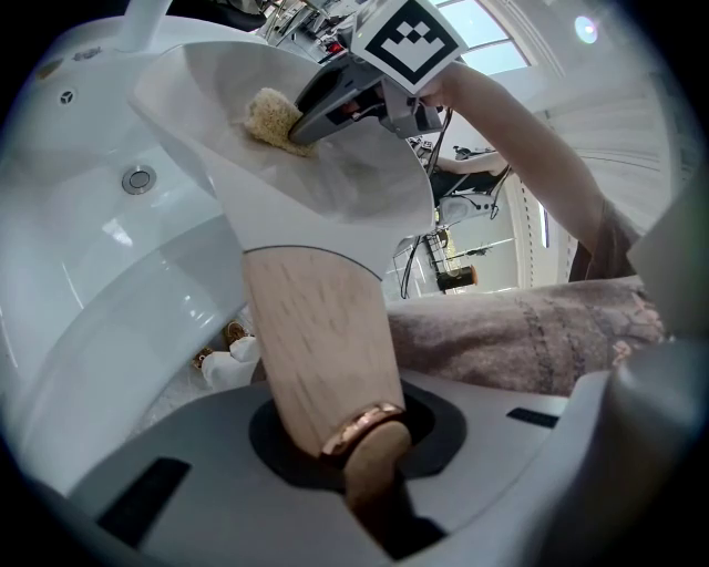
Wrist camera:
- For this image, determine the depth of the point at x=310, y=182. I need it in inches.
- Estimated at 6.9 in.
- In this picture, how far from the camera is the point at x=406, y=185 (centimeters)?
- Roughly 18.9 cm from the viewpoint.
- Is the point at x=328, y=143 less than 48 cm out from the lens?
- Yes.
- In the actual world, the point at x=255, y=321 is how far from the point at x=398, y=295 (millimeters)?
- Looks like 2488 mm.
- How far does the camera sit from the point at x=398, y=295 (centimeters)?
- The depth is 244.1 cm.
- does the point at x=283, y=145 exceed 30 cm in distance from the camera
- No.
